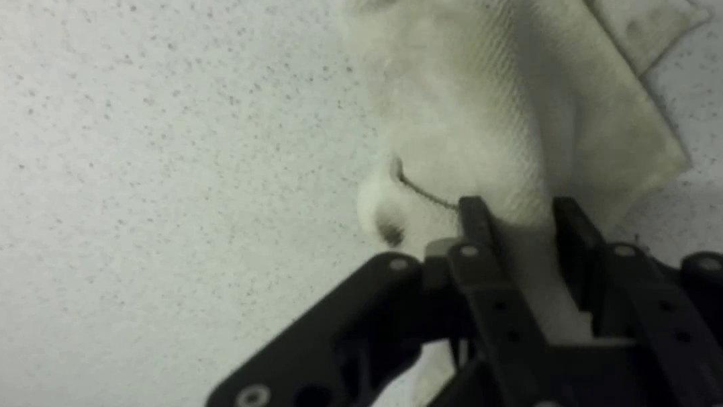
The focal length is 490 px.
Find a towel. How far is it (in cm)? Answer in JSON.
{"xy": [509, 21], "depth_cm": 16.0}
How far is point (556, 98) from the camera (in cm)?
17.9
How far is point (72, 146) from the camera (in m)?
0.240
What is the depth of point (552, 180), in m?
0.187
